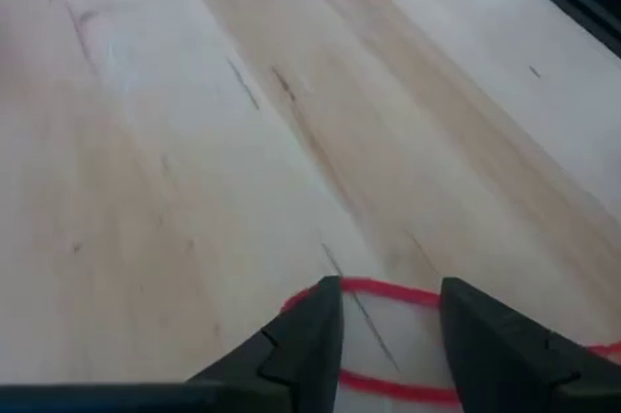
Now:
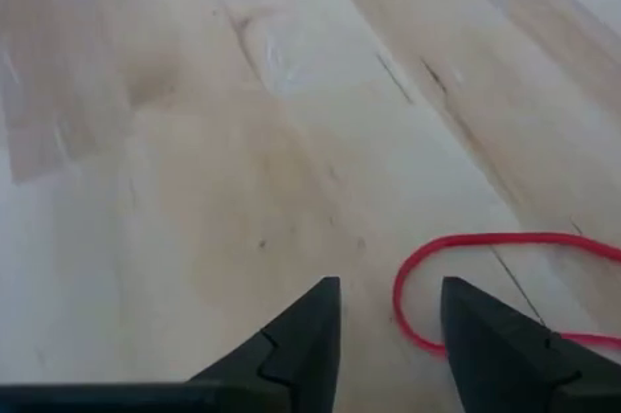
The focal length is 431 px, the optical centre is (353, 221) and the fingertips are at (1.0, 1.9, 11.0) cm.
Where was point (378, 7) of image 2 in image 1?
[233, 14]
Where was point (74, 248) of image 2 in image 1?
out of view
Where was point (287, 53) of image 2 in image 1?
[130, 50]
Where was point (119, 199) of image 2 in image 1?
out of view
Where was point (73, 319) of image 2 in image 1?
out of view
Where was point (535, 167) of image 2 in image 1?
[378, 178]
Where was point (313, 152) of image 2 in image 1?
[147, 150]
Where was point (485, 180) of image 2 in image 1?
[325, 185]
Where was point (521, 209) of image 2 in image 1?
[363, 220]
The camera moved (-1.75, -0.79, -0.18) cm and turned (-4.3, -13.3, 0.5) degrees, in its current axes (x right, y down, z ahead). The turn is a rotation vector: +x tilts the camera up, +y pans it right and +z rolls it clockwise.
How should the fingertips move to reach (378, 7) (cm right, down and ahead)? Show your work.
Same point in image 1: (233, 14)
Lens distortion: small
With the camera's turn undone = (233, 14) rotated by (4.3, 13.3, -0.5) degrees = (332, -18)
Parallax in x = 332 − 378 = -46 px
Pixels from centre = 332 − 353 = -21 px
Depth = (focal length × move right − pixels from centre × move ahead) ÷ parallax = (431 × (-1.75) − (-21) × (-0.18)) ÷ (-46) = (-754.25 − 3.78) ÷ (-46) = -758.03 ÷ (-46) = 16.5 cm
Right of the camera = (x − centre x) × depth ÷ focal length = (378 − 353) × 16.5 ÷ 431 = 1.0 cm
Down from the camera = (y − centre y) × depth ÷ focal length = (7 − 221) × 16.5 ÷ 431 = -8.2 cm
From the fingertips = (right, down, depth) − fingertips = (1.0, -8.2, 16.5) − (1.0, 1.9, 11.0) = (0.0, -10.1, 5.5) cm
Is that point where the fingertips would close? no
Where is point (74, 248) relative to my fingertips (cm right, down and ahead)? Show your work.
Same point in image 1: out of view, so can't triangulate
Estimated depth ≈ 12.8 cm
Right of the camera = (x − centre x) × depth ÷ focal length = (74 − 353) × 12.8 ÷ 431 = -8.3 cm
Down from the camera = (y − centre y) × depth ÷ focal length = (248 − 221) × 12.8 ÷ 431 = 0.8 cm
From the fingertips = (right, down, depth) − fingertips = (-8.3, 0.8, 12.8) − (1.0, 1.9, 11.0) = (-9.3, -1.1, 1.8) cm
Is that point where the fingertips would close? no
